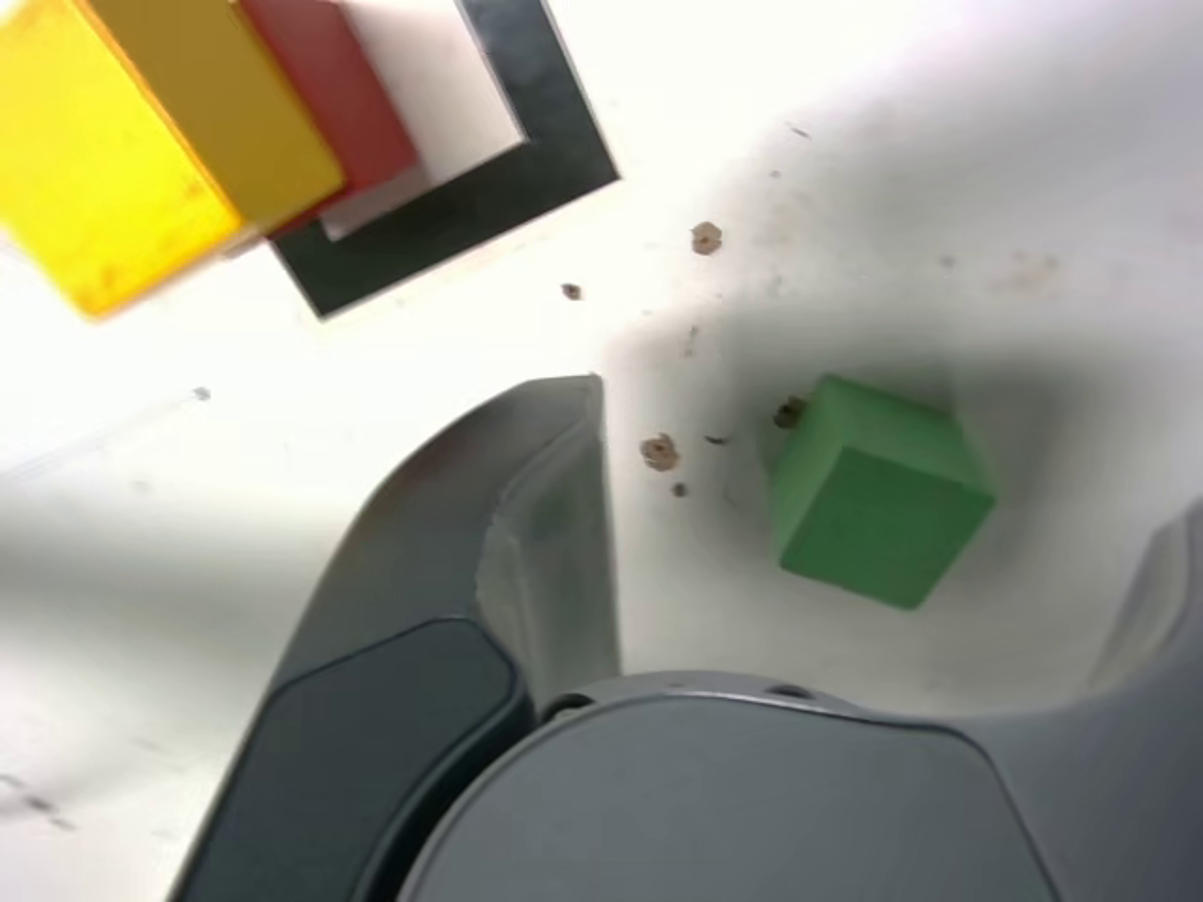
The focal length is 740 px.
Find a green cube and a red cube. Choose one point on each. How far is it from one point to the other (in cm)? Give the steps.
Green cube: pixel (878, 495), depth ≈ 17.4 cm
Red cube: pixel (339, 85), depth ≈ 16.0 cm
Offset in the image plane ≈ 15.3 cm
Depth offset = 17.4 - 16.0 = 1.4 cm
Total distance = √(offset in the image plane² + depth offset²) = √(15.3² + 1.4²) = 15.4 cm
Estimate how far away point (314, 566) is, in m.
0.267
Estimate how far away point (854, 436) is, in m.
0.174
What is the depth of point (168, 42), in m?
0.118
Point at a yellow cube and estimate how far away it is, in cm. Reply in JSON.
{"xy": [140, 132], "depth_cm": 11.6}
